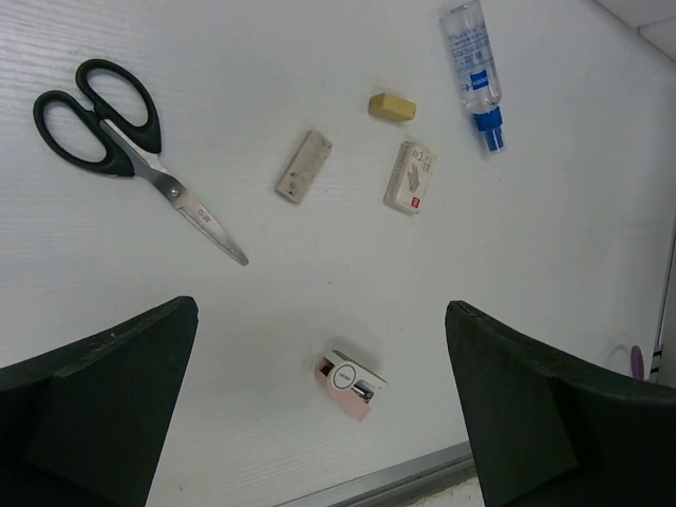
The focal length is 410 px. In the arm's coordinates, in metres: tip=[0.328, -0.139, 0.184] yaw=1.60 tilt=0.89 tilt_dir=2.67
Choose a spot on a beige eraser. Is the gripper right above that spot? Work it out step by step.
Beige eraser: pixel (303, 166)
Where the gripper would land: (207, 257)
Error right in the image ≈ 0.069 m
Error up in the image ≈ 0.065 m
Image right, in the arm's axes = (cos(yaw), sin(yaw)) = (cos(1.60), sin(1.60)) = (-0.029, 1.000)
Image up, in the arm's axes = (-sin(yaw), cos(yaw)) = (-1.000, -0.029)
Move = error right × image right + error up × image up = 0.069 × (-0.029, 1.000) + 0.065 × (-1.000, -0.029) = (-0.067, 0.067) m
Goal = tip + move = (0.328, -0.139) + (-0.067, 0.067) = (0.261, -0.072) m
Distance to move = √((-0.067)² + 0.067²) = 0.095 m
Lined up (within 0.02 m)? 0.095 ≥ 0.02, so no
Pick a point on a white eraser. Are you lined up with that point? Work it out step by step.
White eraser: pixel (411, 176)
Where the gripper would land: (207, 257)
Error right in the image ≈ 0.165 m
Error up in the image ≈ 0.060 m
Image right, in the arm's axes = (cos(yaw), sin(yaw)) = (cos(1.60), sin(1.60)) = (-0.029, 1.000)
Image up, in the arm's axes = (-sin(yaw), cos(yaw)) = (-1.000, -0.029)
Move = error right × image right + error up × image up = 0.165 × (-0.029, 1.000) + 0.060 × (-1.000, -0.029) = (-0.065, 0.163) m
Goal = tip + move = (0.328, -0.139) + (-0.065, 0.163) = (0.263, 0.024) m
Distance to move = √((-0.065)² + 0.163²) = 0.175 m
Lined up (within 0.02 m)? 0.175 ≥ 0.02, so no
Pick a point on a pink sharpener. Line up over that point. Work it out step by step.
Pink sharpener: pixel (350, 383)
Where the gripper would land: (207, 257)
Error right in the image ≈ 0.105 m
Error up in the image ≈ -0.107 m
Image right, in the arm's axes = (cos(yaw), sin(yaw)) = (cos(1.60), sin(1.60)) = (-0.029, 1.000)
Image up, in the arm's axes = (-sin(yaw), cos(yaw)) = (-1.000, -0.029)
Move = error right × image right + error up × image up = 0.105 × (-0.029, 1.000) + (-0.107) × (-1.000, -0.029) = (0.104, 0.108) m
Goal = tip + move = (0.328, -0.139) + (0.104, 0.108) = (0.432, -0.031) m
Distance to move = √(0.104² + 0.108²) = 0.150 m
Lined up before the move (within 0.02 m)? 0.150 ≥ 0.02, so no
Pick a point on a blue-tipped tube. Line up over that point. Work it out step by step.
Blue-tipped tube: pixel (474, 66)
Where the gripper would land: (207, 257)
Error right in the image ≈ 0.221 m
Error up in the image ≈ 0.155 m
Image right, in the arm's axes = (cos(yaw), sin(yaw)) = (cos(1.60), sin(1.60)) = (-0.029, 1.000)
Image up, in the arm's axes = (-sin(yaw), cos(yaw)) = (-1.000, -0.029)
Move = error right × image right + error up × image up = 0.221 × (-0.029, 1.000) + 0.155 × (-1.000, -0.029) = (-0.161, 0.217) m
Goal = tip + move = (0.328, -0.139) + (-0.161, 0.217) = (0.167, 0.078) m
Distance to move = √((-0.161)² + 0.217²) = 0.270 m
Lined up before the move (within 0.02 m)? 0.270 ≥ 0.02, so no
